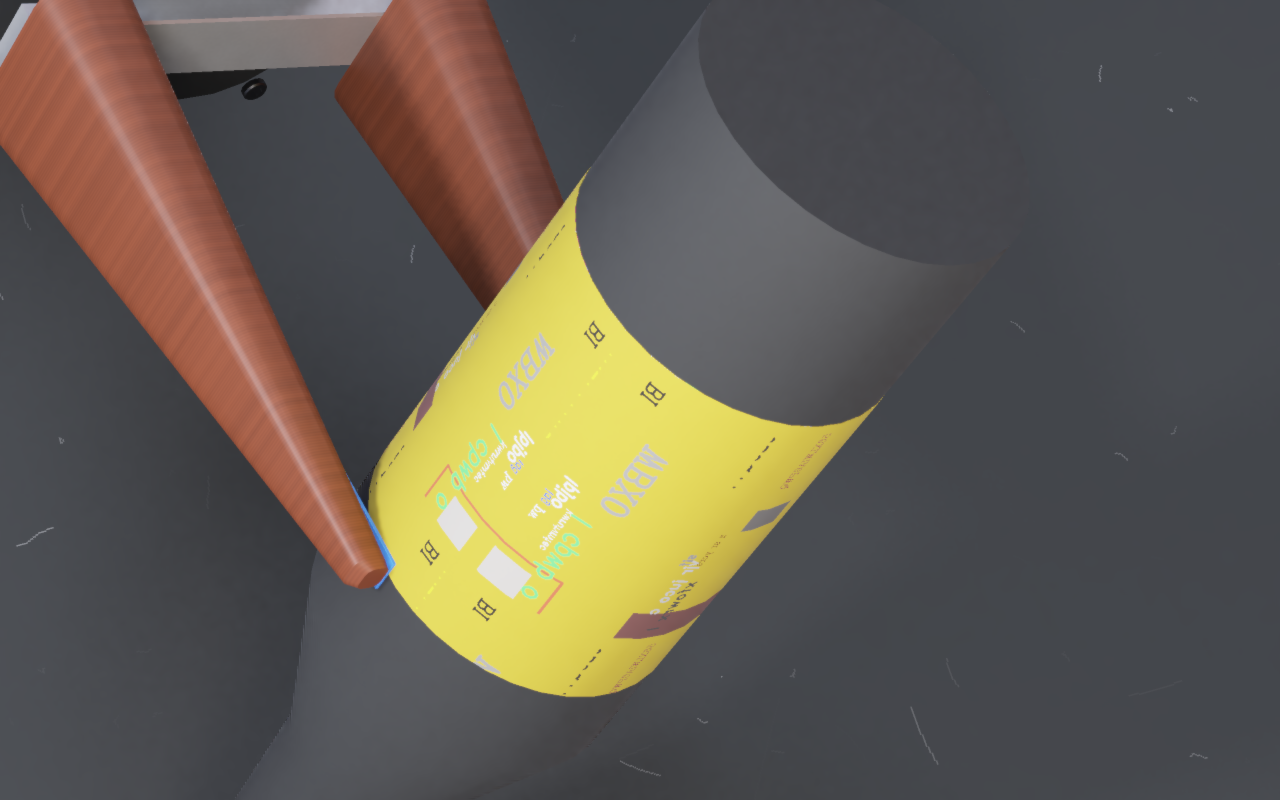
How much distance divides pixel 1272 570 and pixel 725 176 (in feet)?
0.897

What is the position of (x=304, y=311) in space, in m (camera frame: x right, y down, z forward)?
(-0.072, -0.019, 0.862)

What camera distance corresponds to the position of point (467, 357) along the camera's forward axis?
660 millimetres

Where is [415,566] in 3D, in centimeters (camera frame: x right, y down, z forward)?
(-3.7, 2.8, 66.8)

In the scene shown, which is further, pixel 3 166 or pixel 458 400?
pixel 3 166

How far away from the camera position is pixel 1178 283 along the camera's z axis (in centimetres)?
86.8

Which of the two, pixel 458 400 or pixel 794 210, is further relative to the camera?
pixel 458 400

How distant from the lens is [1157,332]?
86.3 centimetres

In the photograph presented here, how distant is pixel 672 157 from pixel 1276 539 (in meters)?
0.272

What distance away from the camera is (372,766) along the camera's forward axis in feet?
2.296

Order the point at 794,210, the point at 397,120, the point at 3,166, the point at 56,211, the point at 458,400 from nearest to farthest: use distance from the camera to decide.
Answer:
1. the point at 794,210
2. the point at 458,400
3. the point at 56,211
4. the point at 397,120
5. the point at 3,166

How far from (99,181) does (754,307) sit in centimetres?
14.3

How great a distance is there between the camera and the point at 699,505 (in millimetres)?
641

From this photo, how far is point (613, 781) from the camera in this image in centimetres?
81.7

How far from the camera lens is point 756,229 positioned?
1.979 ft

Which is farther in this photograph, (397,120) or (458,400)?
(397,120)

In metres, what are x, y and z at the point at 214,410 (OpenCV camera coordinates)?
(-0.073, 0.002, 0.687)

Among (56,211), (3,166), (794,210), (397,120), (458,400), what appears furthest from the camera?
(3,166)

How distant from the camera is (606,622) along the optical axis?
0.661 metres

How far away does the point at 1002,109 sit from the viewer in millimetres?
886

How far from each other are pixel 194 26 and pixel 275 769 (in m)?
0.136

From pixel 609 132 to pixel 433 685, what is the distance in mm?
234

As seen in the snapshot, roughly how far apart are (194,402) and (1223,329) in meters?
0.222
